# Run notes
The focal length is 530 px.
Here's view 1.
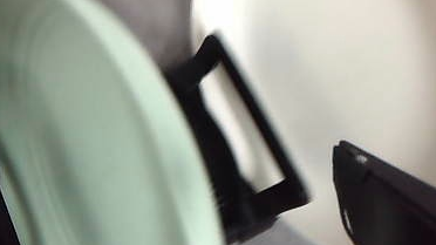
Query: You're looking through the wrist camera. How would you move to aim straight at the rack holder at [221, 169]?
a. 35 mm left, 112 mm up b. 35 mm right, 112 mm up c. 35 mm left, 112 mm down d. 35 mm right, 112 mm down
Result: d.
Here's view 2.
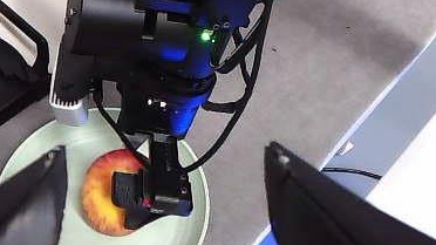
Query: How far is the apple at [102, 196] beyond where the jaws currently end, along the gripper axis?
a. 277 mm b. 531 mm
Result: a.
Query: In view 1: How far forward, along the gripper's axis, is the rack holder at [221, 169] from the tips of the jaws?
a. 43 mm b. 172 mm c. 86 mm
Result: b.
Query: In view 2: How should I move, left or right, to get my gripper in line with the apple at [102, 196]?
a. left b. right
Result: a.
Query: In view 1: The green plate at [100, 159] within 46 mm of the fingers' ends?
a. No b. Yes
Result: a.
